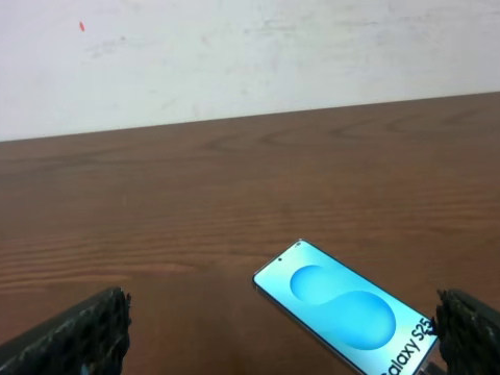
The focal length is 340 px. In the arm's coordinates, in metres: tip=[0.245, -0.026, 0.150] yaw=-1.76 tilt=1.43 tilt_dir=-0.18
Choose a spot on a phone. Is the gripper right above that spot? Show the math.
Phone: pixel (365, 324)
Going straight down, the gripper lands: below the picture
Gap right in the picture: about 0.058 m
Gap up in the picture: about 0.094 m
Picture right, in the arm's axes = (cos(yaw), sin(yaw)) = (cos(-1.76), sin(-1.76)) = (-0.188, -0.982)
Picture up, in the arm's axes = (-sin(yaw), cos(yaw)) = (0.982, -0.188)
Move = gap right * picture right + gap up * picture up = 0.058 * (-0.188, -0.982) + 0.094 * (0.982, -0.188) = (0.081, -0.075) m
New position = tip + move = (0.245, -0.026) + (0.081, -0.075) = (0.326, -0.101) m
Distance to move = sqrt(0.081^2 + (-0.075)^2) = 0.110 m
Lined up (within 0.02 m)? 0.110 >= 0.02, so no
